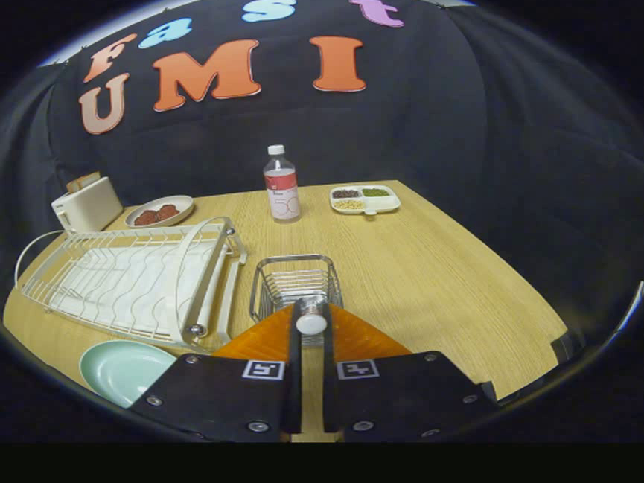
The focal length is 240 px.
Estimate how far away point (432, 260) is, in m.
0.37
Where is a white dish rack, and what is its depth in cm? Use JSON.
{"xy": [127, 280], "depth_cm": 35.0}
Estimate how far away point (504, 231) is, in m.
0.67
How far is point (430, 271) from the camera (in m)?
0.35
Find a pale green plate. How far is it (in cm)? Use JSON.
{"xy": [130, 376], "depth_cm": 17.7}
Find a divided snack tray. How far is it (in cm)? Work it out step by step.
Position in the image: (375, 205)
Endpoints: (330, 199), (399, 199)
Apparent size = 399 - 330 = 69 px
Real size ≈ 16.4 cm
Distance = focal length × real size / apparent size = 240 × 16.4 / 69 = 57.0 cm
